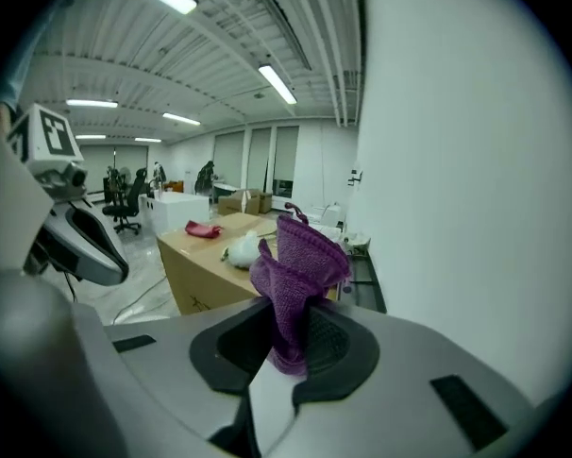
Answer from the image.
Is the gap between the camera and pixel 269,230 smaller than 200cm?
yes
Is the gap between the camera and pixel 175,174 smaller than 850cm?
yes
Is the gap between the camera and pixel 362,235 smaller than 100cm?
yes
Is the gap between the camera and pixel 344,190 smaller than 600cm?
yes
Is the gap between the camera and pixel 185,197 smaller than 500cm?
yes
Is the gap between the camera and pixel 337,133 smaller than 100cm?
no
